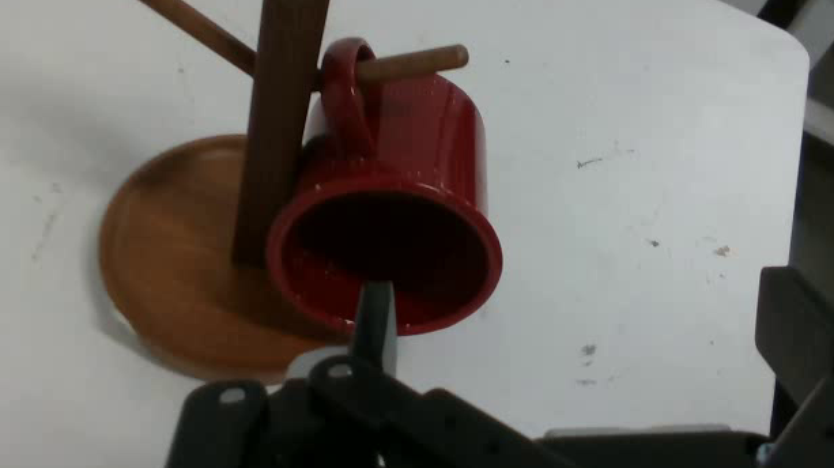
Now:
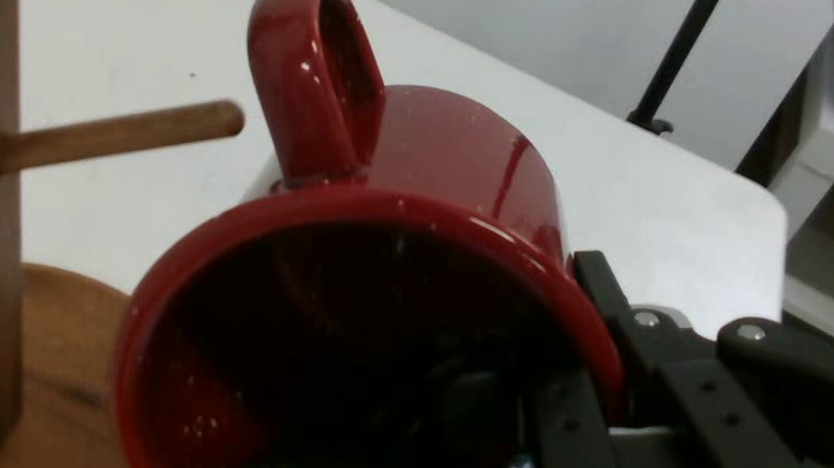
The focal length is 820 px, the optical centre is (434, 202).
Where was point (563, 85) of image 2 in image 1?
out of view
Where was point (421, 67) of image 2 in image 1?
out of view
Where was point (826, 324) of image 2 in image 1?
out of view
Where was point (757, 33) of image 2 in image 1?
out of view
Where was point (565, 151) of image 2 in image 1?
[623, 13]
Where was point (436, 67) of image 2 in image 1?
out of view
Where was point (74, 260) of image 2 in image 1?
hidden
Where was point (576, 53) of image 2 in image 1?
out of view
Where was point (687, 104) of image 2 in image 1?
out of view
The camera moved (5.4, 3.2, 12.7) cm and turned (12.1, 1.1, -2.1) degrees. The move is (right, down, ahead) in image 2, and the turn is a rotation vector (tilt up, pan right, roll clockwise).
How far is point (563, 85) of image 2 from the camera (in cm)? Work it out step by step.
Match in image 1: out of view, so can't triangulate
Depth by eye ≈ 108.3 cm
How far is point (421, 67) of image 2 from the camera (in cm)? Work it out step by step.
Match in image 1: out of view, so can't triangulate
Depth by eye ≈ 60.0 cm
